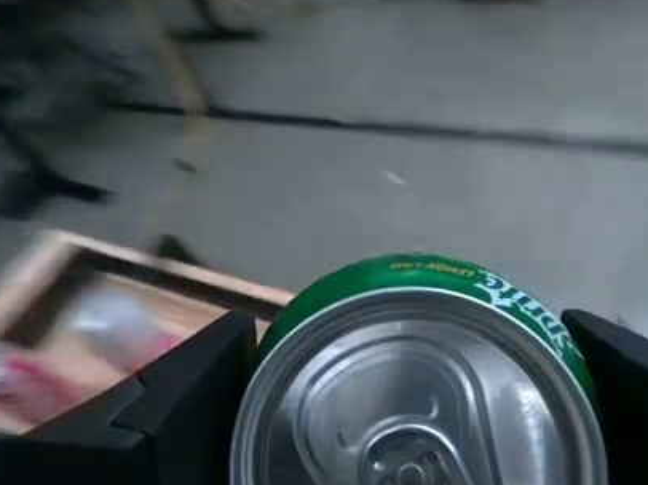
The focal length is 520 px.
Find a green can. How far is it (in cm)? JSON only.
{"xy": [420, 417], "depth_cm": 7.8}
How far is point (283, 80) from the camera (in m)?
2.693
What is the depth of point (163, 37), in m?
3.470
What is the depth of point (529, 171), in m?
1.834
